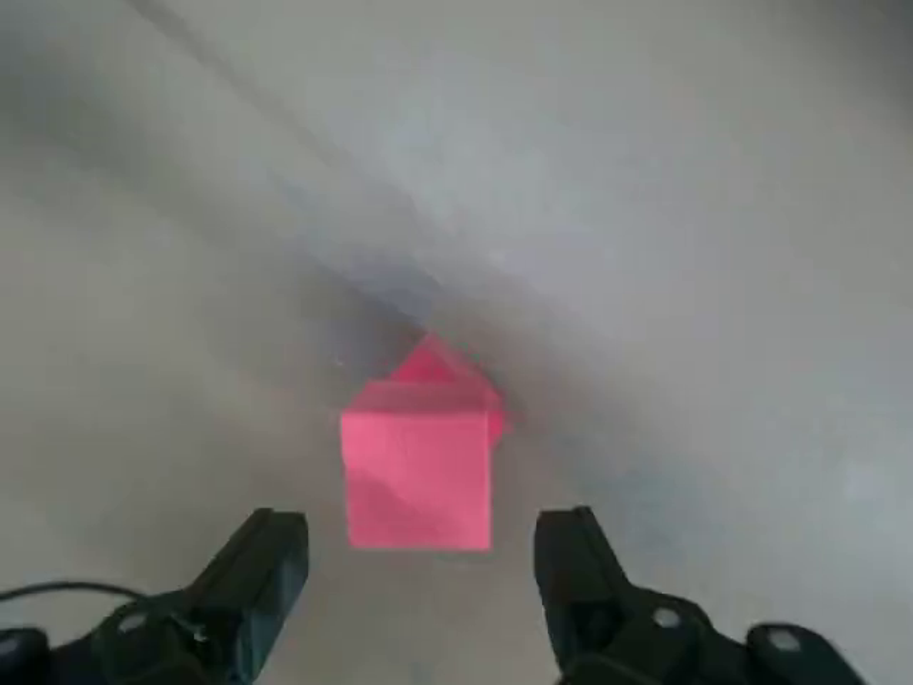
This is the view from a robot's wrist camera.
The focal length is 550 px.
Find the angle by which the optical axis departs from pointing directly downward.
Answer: 9°
